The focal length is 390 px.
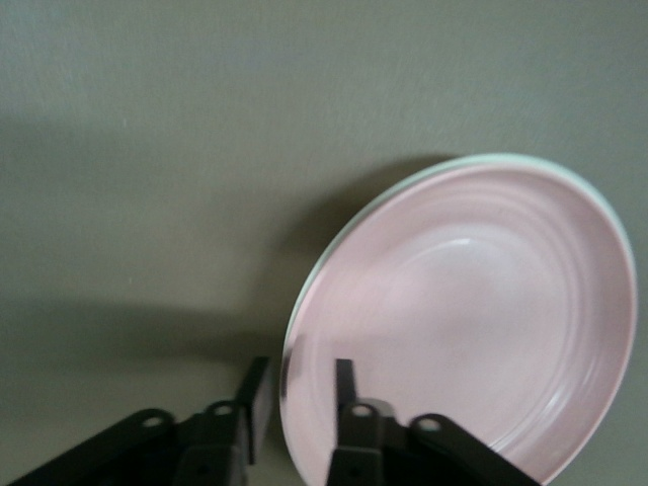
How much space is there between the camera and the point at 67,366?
17.6cm

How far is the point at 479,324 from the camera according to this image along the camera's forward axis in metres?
0.190

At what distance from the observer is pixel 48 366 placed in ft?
0.571

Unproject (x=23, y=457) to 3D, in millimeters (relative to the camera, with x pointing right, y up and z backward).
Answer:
(-142, -98, -183)

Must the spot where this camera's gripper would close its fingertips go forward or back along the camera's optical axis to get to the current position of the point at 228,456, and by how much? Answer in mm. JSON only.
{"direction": "back", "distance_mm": 74}

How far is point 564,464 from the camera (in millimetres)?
206

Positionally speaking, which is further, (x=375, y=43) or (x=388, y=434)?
(x=375, y=43)

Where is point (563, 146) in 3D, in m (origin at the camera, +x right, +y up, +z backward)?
(0.118, 0.051, -0.195)

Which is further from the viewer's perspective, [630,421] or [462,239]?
[630,421]

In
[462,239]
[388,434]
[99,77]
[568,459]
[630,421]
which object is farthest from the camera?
[630,421]

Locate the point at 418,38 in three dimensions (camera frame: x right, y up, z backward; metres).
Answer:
(0.040, 0.091, -0.170)

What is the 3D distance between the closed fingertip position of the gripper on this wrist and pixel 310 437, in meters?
0.030

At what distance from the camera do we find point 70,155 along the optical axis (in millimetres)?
154

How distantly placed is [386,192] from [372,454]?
11.3cm

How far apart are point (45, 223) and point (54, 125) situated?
0.130 feet

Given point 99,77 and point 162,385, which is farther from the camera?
point 162,385

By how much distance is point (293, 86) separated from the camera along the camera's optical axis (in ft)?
0.539

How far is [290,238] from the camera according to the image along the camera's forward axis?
18.1 cm

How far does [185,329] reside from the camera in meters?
0.182

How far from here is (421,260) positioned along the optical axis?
17.7 cm

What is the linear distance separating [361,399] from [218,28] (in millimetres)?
148

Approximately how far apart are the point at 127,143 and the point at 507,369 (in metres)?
0.206

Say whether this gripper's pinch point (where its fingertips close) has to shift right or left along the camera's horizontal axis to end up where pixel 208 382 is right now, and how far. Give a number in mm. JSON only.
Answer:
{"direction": "left", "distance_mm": 47}

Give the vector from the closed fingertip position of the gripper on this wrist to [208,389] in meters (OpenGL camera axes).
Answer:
(-0.047, -0.006, -0.025)

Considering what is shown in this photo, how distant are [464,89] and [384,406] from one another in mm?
142

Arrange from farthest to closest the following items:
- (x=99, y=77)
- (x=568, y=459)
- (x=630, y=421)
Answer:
(x=630, y=421), (x=568, y=459), (x=99, y=77)

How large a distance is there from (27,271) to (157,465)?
109 millimetres
